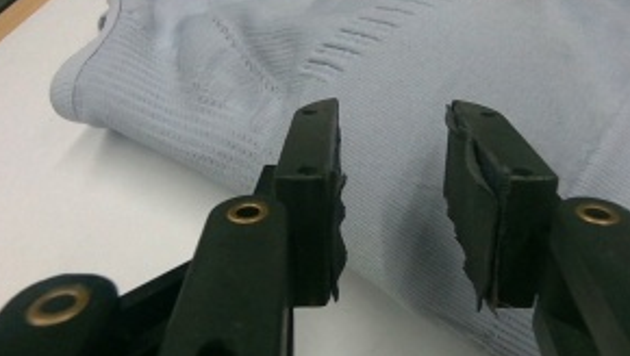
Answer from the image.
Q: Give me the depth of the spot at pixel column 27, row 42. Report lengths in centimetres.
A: 33.6 centimetres
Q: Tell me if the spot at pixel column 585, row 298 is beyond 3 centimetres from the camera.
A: Yes
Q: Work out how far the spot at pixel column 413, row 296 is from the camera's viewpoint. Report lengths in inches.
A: 4.7 inches
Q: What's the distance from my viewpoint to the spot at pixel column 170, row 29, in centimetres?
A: 23.4 centimetres
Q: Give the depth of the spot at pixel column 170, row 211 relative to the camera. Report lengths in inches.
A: 7.9 inches
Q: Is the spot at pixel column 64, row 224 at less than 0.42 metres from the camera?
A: Yes
